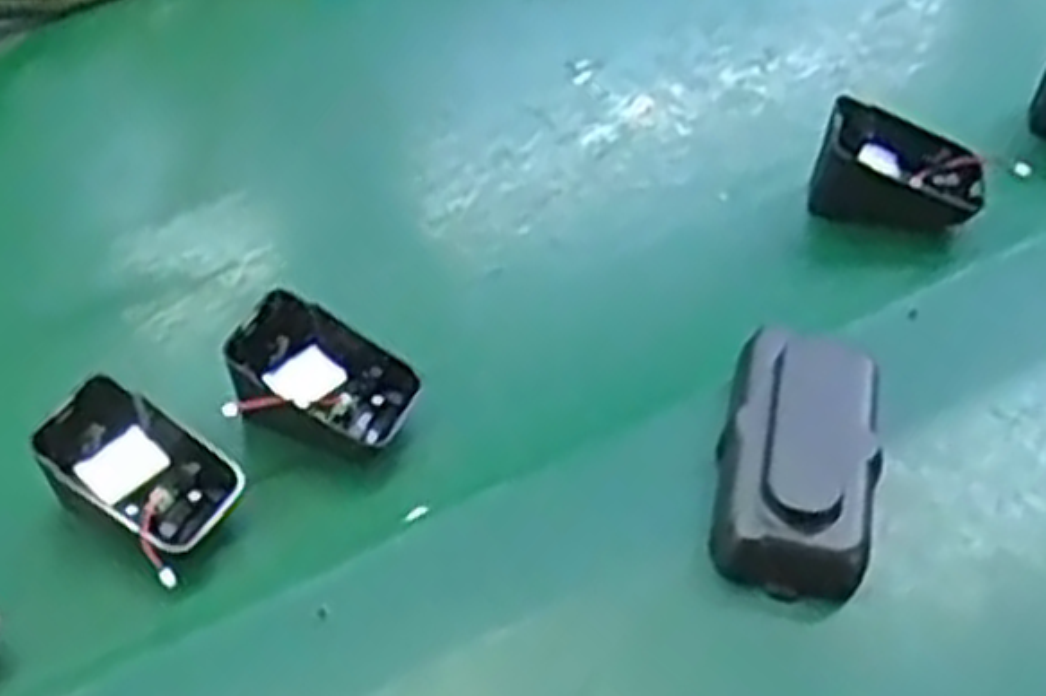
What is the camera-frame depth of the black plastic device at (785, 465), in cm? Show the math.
Edges: (815, 335), (780, 599)
Physical span parallel to the image plane ≈ 9.4 cm
Span in pixels = √((815 − 780)² + (599 − 335)²) = 266 px
Focal length ≈ 1360 px
Depth = focal length × physical span / span in pixels = 1360 × 9.4 / 266 = 48.1 cm
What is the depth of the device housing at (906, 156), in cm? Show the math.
Edges: (818, 152), (983, 205)
Physical span parallel to the image plane ≈ 7.4 cm
Span in pixels = √((983 − 818)² + (205 − 152)²) = 173 px
Depth = focal length × physical span / span in pixels = 1360 × 7.4 / 173 = 58.2 cm
